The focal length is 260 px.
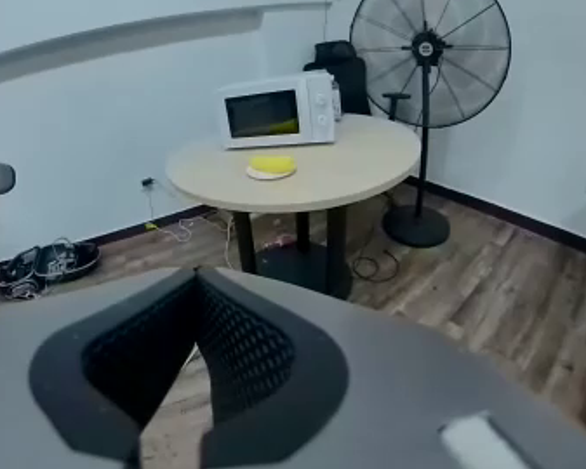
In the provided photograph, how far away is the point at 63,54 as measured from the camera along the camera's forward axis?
0.892m

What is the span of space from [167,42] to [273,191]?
4.631 feet

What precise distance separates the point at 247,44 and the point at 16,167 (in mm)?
1891

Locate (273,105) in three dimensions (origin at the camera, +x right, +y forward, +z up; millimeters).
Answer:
(-49, 872, 455)

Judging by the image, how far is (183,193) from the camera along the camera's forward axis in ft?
2.435

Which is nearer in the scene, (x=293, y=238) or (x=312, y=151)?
(x=312, y=151)

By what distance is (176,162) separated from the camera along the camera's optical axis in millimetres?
940

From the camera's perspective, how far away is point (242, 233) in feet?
3.951

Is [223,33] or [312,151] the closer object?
[312,151]

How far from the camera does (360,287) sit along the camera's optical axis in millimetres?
1433

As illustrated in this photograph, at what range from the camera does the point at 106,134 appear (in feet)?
4.278

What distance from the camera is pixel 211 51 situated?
1.423 m

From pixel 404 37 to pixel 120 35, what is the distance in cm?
165.3

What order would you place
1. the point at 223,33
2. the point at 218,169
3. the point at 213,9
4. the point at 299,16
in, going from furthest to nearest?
the point at 299,16 > the point at 223,33 > the point at 213,9 > the point at 218,169

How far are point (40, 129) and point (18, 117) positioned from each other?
0.177 metres

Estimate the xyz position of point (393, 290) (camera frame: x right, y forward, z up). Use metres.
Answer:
(0.496, 1.402, -0.287)

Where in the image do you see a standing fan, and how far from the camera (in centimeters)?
(432, 52), 107.3 centimeters

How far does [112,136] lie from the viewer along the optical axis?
1329 mm
